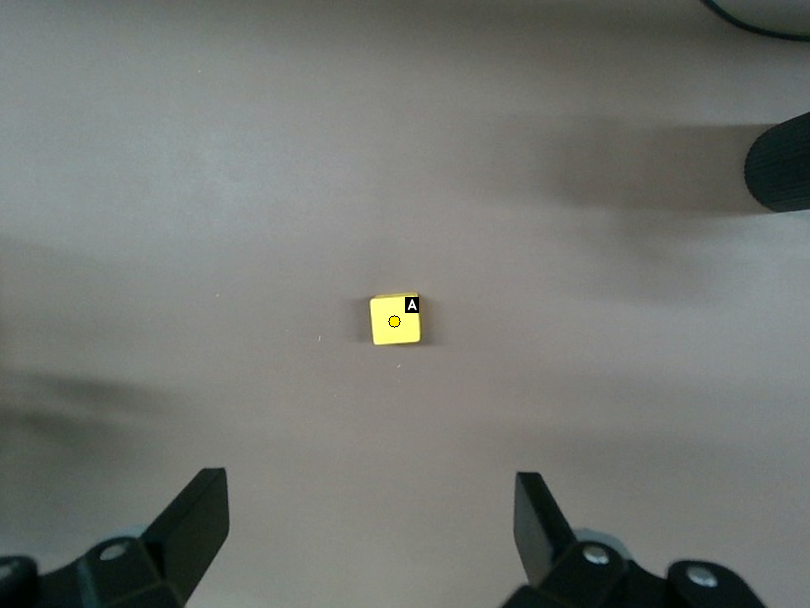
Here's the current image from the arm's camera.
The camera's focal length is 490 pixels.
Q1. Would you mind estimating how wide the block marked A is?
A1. ~5cm.

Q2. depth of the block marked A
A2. ~52cm.

